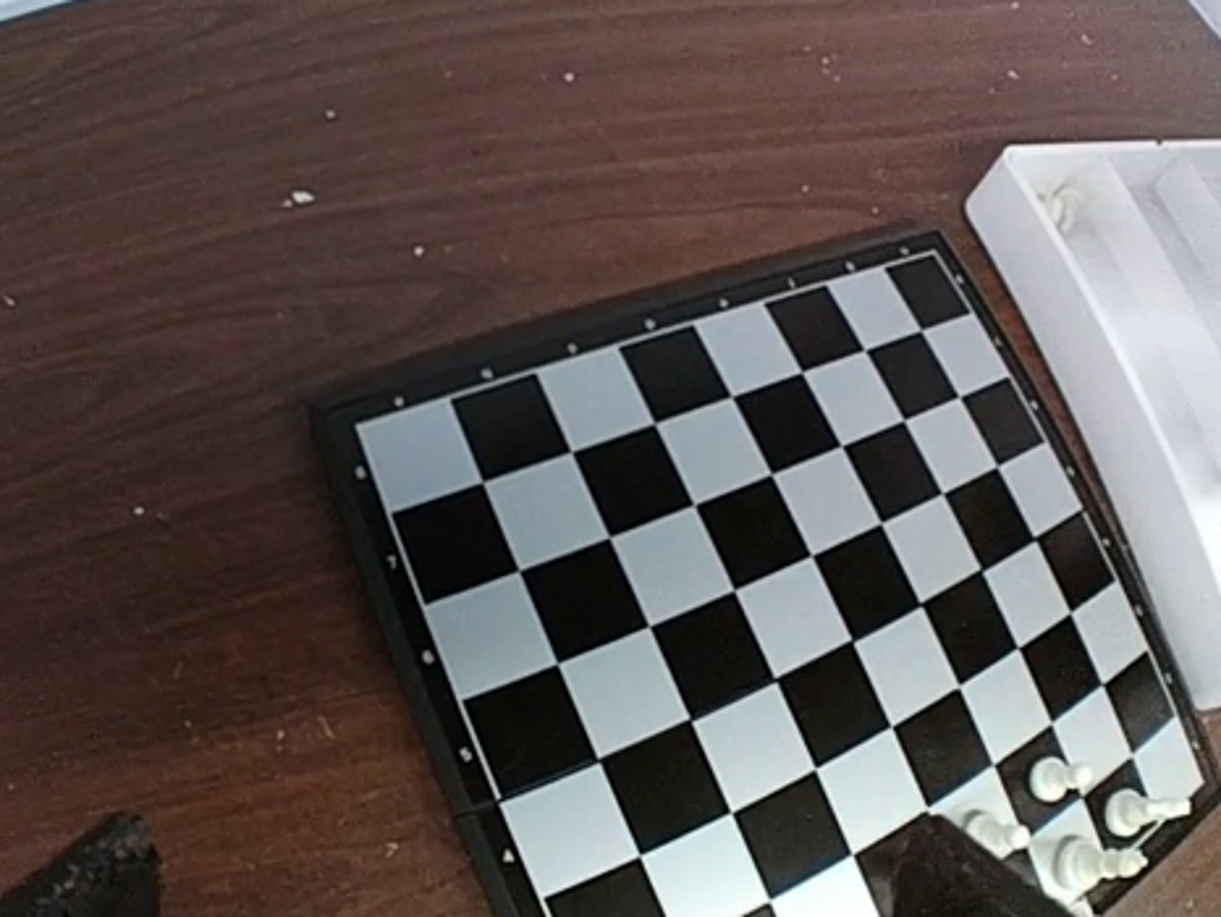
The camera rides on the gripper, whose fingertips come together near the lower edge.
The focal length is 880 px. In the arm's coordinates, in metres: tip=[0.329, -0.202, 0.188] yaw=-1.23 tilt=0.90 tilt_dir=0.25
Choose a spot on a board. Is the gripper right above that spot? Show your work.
Board: at (750, 577)
Spot straight below the gripper: (468, 850)
Offset right in the picture ≈ 0.090 m
Offset up in the picture ≈ 0.087 m
Picture right, in the arm's axes = (cos(yaw), sin(yaw)) = (cos(-1.23), sin(-1.23)) = (0.334, -0.942)
Picture up, in the arm's axes = (-sin(yaw), cos(yaw)) = (0.942, 0.334)
Move = offset right × picture right + offset up × picture up = 0.090 × (0.334, -0.942) + 0.087 × (0.942, 0.334) = (0.112, -0.056) m
Target = tip + move = (0.329, -0.202) + (0.112, -0.056) = (0.441, -0.258) m
Distance to move = √(0.112² + (-0.056)²) = 0.125 m
Lined up (within 0.02 m)? 0.125 ≥ 0.02, so no
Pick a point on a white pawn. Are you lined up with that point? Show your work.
White pawn: at (1054, 776)
Spot straight below the gripper: (468, 850)
Offset right in the picture ≈ 0.207 m
Offset up in the picture ≈ 0.010 m
Picture right, in the arm's axes = (cos(yaw), sin(yaw)) = (cos(-1.23), sin(-1.23)) = (0.334, -0.942)
Picture up, in the arm's axes = (-sin(yaw), cos(yaw)) = (0.942, 0.334)
Move = offset right × picture right + offset up × picture up = 0.207 × (0.334, -0.942) + 0.010 × (0.942, 0.334) = (0.079, -0.192) m
Target = tip + move = (0.329, -0.202) + (0.079, -0.192) = (0.408, -0.394) m
Distance to move = √(0.079² + (-0.192)²) = 0.208 m
Lined up (within 0.02 m)? 0.208 ≥ 0.02, so no
